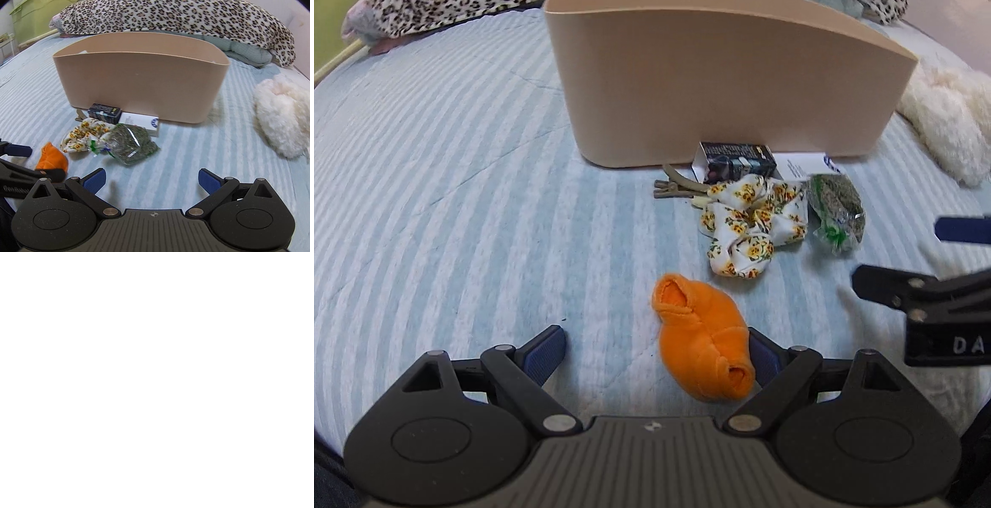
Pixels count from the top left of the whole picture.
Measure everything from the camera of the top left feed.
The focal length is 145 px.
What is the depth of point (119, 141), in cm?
17.8
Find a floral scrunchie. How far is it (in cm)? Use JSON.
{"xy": [85, 133], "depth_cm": 19.0}
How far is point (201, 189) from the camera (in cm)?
17.5
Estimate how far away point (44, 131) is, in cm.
21.0
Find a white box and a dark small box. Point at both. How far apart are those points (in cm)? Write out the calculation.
White box: at (141, 121), depth ≈ 22.0 cm
Dark small box: at (104, 113), depth ≈ 21.3 cm
Difference across the image ≈ 5.8 cm
Depth difference = 22.0 - 21.3 = 0.7 cm
Total distance = √(difference across the image² + depth difference²) = √(5.8² + 0.7²) = 5.8 cm
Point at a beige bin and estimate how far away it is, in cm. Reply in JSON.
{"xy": [139, 81], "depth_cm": 18.4}
